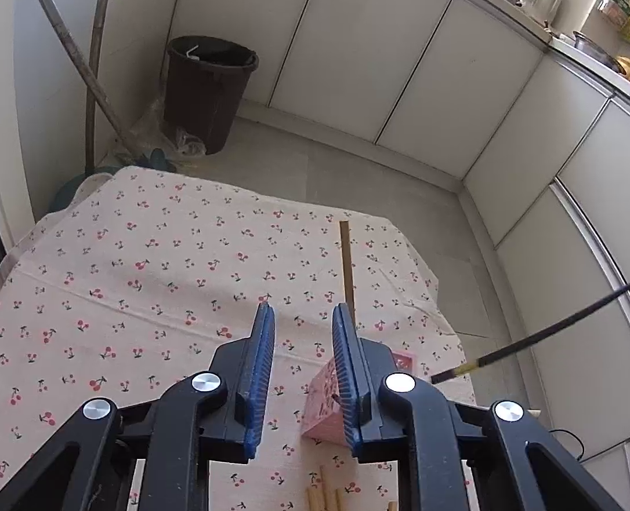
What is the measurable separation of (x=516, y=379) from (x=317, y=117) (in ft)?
3.437

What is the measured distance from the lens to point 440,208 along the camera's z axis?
1.294 meters

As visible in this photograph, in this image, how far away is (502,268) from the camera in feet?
3.427

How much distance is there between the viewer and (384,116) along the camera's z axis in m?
1.150

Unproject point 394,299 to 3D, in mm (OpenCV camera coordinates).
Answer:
(112, 64, 498)

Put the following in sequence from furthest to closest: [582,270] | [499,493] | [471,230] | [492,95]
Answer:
[471,230] → [492,95] → [582,270] → [499,493]

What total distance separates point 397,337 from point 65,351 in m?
0.395

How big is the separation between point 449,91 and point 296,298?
99.3 centimetres

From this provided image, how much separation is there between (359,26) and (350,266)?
3.104ft

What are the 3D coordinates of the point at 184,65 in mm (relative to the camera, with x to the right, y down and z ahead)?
(-328, -474, 764)

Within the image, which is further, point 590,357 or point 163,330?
point 590,357

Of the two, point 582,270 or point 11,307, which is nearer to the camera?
point 11,307

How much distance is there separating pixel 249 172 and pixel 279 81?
1.107 ft

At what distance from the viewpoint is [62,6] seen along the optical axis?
36.0 cm

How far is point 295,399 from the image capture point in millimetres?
360

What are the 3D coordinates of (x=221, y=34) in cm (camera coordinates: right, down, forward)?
(-28.8, -68.3, 93.2)

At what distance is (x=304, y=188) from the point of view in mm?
1058

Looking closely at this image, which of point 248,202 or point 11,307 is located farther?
point 248,202

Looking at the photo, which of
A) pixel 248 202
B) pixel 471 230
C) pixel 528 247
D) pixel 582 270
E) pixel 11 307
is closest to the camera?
pixel 11 307

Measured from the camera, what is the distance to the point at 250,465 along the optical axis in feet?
0.965

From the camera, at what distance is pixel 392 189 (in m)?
1.247

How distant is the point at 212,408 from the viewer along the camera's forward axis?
0.247 ft

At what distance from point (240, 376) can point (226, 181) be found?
0.930 metres
